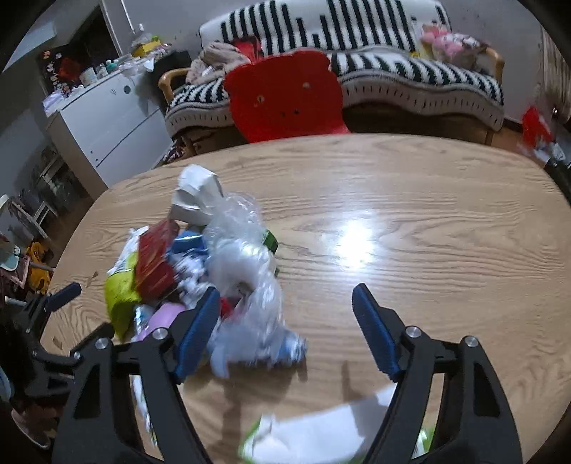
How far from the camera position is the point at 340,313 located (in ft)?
0.55

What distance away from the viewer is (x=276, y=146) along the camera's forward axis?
344 mm

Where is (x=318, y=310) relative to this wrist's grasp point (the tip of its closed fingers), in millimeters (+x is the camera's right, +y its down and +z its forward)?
(25, 27, 43)

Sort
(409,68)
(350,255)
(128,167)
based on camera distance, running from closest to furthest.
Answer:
(350,255) → (409,68) → (128,167)

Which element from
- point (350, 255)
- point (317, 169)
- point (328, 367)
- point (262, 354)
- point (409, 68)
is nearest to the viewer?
point (262, 354)

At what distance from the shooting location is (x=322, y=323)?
0.540 feet

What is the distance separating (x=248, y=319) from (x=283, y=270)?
8.6cm

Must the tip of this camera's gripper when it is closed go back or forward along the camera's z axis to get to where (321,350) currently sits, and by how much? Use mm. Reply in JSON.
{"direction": "forward", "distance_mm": 22}

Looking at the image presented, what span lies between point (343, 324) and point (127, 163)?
151.5 cm

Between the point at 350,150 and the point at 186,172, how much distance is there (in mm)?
226

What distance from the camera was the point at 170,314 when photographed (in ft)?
0.52

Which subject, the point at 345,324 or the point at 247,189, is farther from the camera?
the point at 247,189

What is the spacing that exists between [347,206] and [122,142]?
1.47 m

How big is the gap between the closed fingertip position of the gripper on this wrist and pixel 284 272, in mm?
72

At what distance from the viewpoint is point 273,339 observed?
120 millimetres

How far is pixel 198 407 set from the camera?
134 millimetres

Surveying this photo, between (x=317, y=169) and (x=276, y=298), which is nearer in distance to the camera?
(x=276, y=298)

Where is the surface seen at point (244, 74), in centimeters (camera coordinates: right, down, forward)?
(-11.7, -44.7, 48.6)

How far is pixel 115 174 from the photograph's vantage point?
1.00 m

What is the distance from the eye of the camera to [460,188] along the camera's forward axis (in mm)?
211

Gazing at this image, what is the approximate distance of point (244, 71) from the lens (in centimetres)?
48.1

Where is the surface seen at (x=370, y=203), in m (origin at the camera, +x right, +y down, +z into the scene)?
(0.093, -0.034, 0.229)

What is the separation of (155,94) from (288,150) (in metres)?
1.61

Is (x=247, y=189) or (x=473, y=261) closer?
(x=473, y=261)

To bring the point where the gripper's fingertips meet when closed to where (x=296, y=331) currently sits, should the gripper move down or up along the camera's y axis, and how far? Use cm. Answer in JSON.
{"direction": "down", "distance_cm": 4.3}

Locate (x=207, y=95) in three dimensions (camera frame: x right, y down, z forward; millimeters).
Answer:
(-354, -626, 795)

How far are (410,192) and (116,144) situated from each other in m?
1.51
